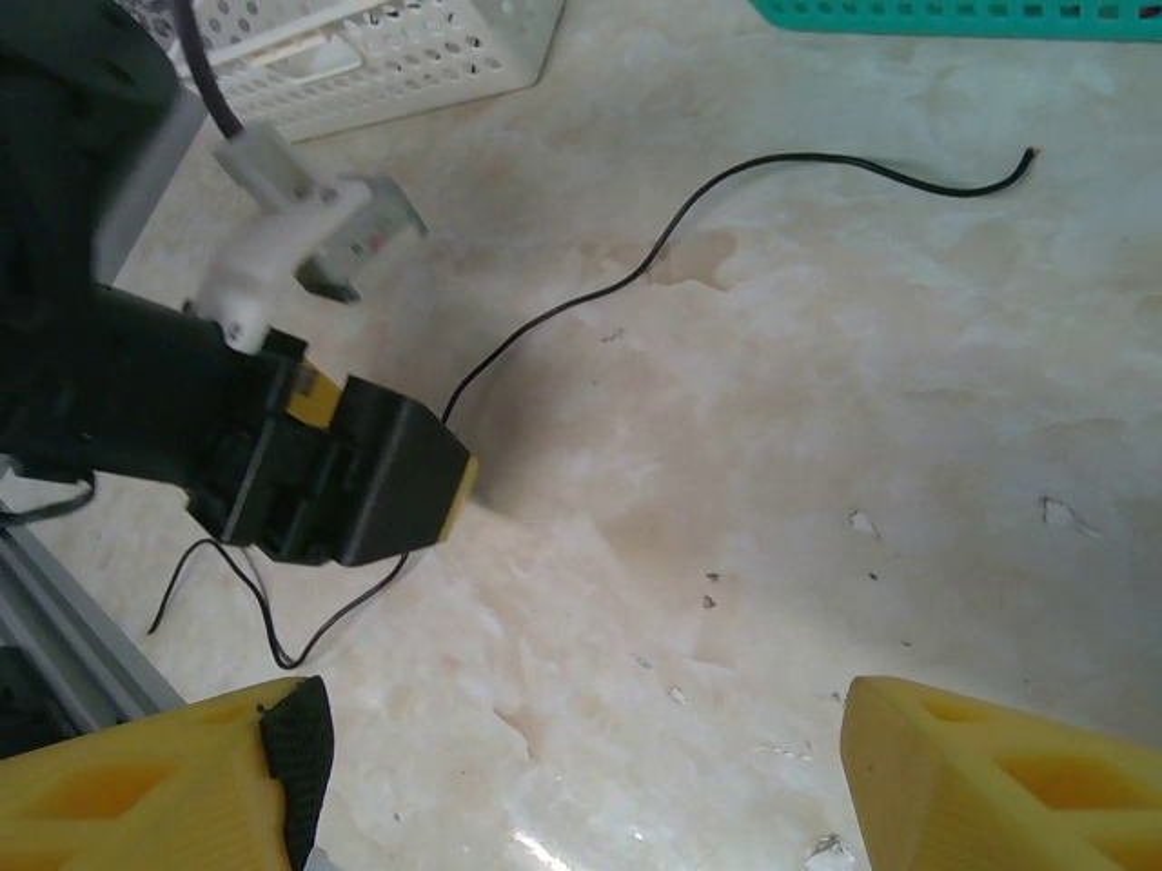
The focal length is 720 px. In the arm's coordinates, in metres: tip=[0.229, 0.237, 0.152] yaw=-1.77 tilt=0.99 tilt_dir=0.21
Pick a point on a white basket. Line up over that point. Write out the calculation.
White basket: at (316, 68)
Spot straight below the gripper: (835, 741)
Offset right in the image ≈ -0.218 m
Offset up in the image ≈ 0.353 m
Image right, in the arm's axes = (cos(yaw), sin(yaw)) = (cos(-1.77), sin(-1.77)) = (-0.198, -0.980)
Image up, in the arm's axes = (-sin(yaw), cos(yaw)) = (0.980, -0.198)
Move = offset right × image right + offset up × image up = -0.218 × (-0.198, -0.980) + 0.353 × (0.980, -0.198) = (0.389, 0.144) m
New position = tip + move = (0.229, 0.237) + (0.389, 0.144) = (0.618, 0.381) m
Length of the move = √(0.389² + 0.144²) = 0.415 m
Lined up before the move (within 0.02 m)? 0.415 ≥ 0.02, so no
